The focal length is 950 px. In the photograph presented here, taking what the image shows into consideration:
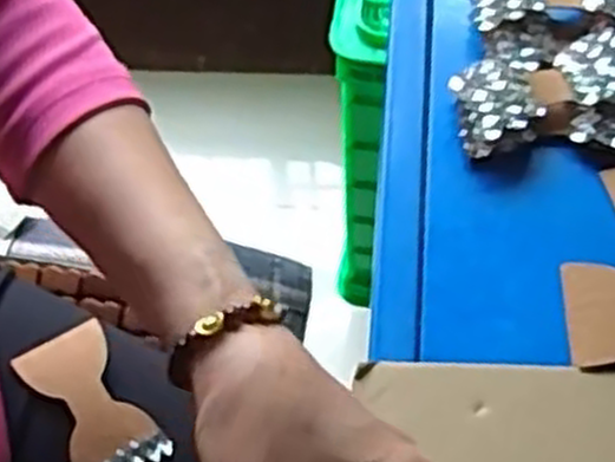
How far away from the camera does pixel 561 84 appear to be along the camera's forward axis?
17.98 inches

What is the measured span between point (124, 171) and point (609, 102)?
237mm

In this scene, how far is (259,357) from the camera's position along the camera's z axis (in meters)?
0.306

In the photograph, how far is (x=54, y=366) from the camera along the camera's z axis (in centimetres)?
48.0

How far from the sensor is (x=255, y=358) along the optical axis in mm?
306

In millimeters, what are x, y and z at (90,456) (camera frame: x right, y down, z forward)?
(-105, 109, 458)

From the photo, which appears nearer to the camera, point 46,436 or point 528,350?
point 528,350

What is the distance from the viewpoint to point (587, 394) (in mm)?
396

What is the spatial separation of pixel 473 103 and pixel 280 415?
0.206 metres

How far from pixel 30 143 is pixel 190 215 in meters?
0.069

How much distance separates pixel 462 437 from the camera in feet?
1.280

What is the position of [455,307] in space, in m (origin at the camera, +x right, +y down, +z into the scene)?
(0.065, 0.034, 0.421)

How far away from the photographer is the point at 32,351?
484 millimetres

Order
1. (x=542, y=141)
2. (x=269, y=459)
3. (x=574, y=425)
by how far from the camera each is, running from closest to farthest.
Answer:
(x=269, y=459)
(x=574, y=425)
(x=542, y=141)

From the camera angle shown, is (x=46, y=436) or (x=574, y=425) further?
(x=46, y=436)

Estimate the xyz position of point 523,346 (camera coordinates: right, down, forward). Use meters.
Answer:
(0.091, 0.049, 0.407)

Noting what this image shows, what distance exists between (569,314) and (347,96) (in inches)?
14.25

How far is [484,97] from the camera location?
0.447 metres

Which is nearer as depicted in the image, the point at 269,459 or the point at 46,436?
the point at 269,459

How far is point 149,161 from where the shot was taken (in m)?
0.341

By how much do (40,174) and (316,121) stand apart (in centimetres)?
91.8

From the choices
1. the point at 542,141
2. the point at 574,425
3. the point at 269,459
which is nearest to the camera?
the point at 269,459

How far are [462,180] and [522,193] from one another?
29 millimetres
